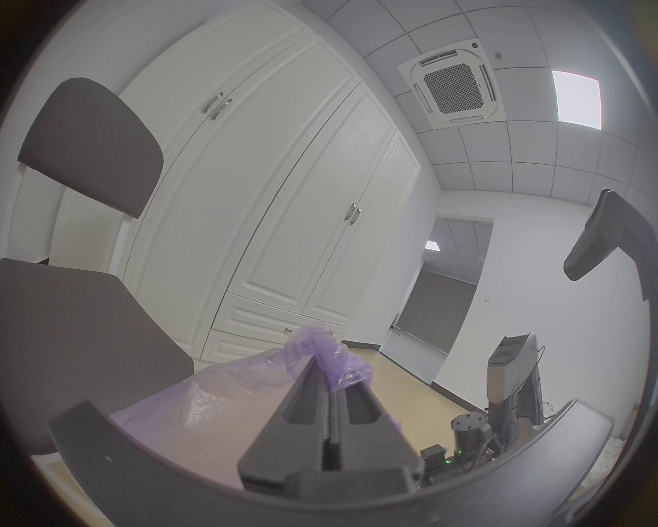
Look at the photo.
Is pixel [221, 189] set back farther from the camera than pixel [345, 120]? no
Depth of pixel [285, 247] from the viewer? 774 mm
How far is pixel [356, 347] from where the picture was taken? 2204 mm
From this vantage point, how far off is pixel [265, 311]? 776 mm
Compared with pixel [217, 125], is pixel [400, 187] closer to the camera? no
